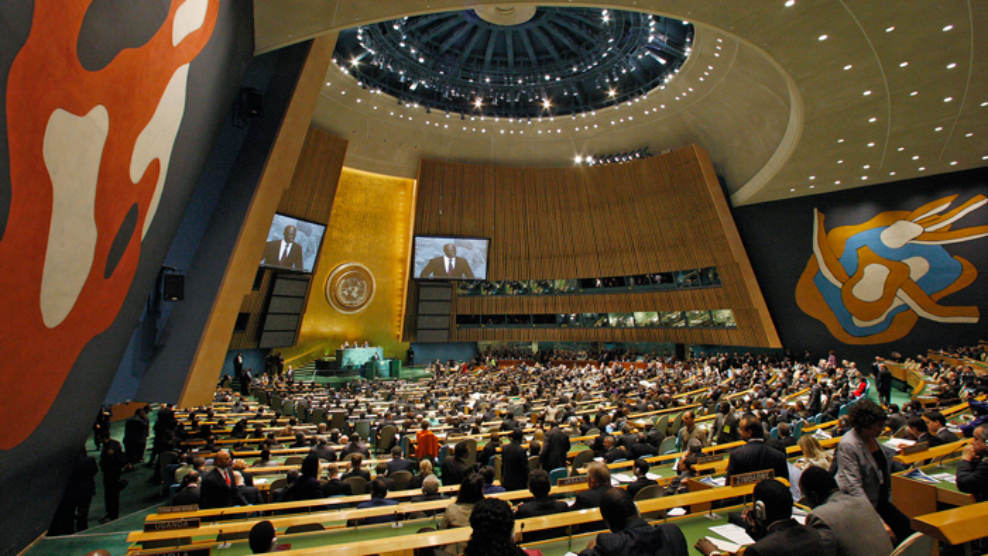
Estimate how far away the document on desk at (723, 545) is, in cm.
302.3
